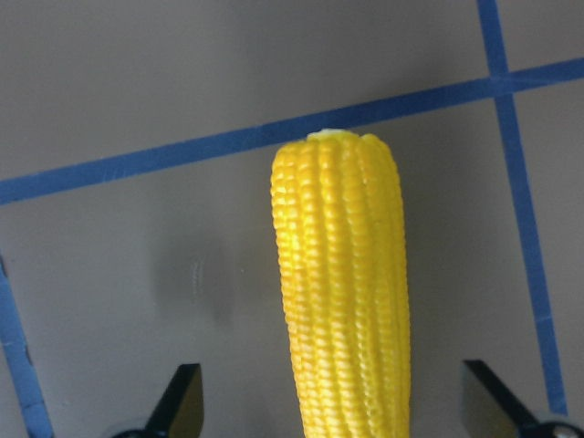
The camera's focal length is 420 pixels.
Input: Alignment to the corn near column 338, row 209, two components please: lateral and vertical.
a: right by 0.1 inches; down by 2.5 inches b: right by 0.1 inches; up by 2.5 inches
Output: b
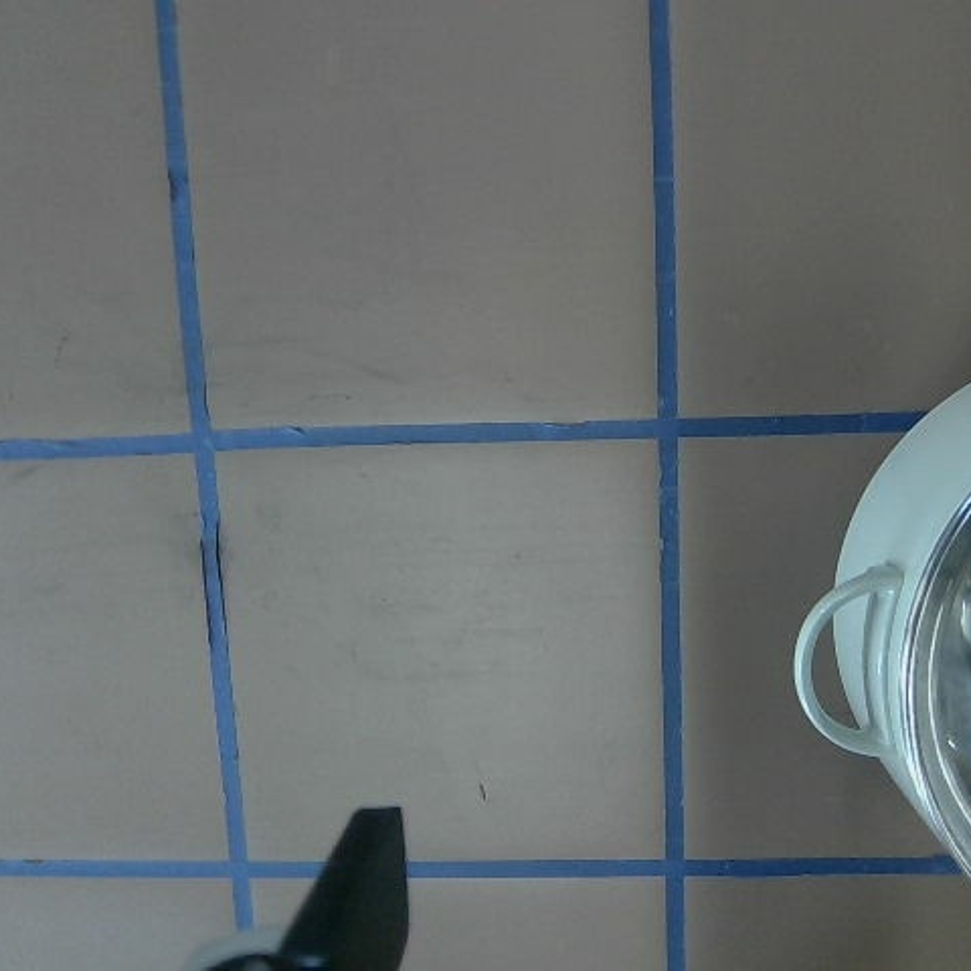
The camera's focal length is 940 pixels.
Input: Alignment to the pot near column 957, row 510, two components please: lateral and vertical.
a: right by 4.5 inches; up by 1.2 inches b: right by 4.5 inches; down by 1.2 inches c: left by 4.5 inches; down by 1.2 inches d: left by 4.5 inches; up by 1.2 inches
Output: a
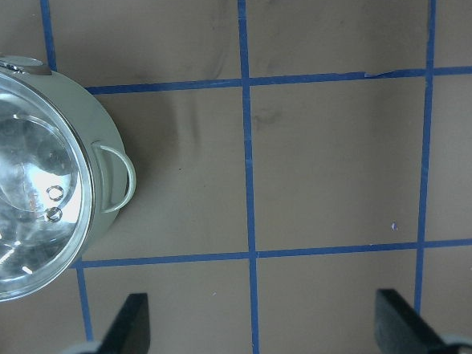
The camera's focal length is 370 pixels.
Input: Alignment to the pot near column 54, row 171, two components please: lateral and vertical.
a: right by 8.7 inches; down by 0.8 inches b: left by 8.7 inches; down by 0.8 inches c: left by 8.7 inches; up by 0.8 inches d: right by 8.7 inches; up by 0.8 inches
Output: c
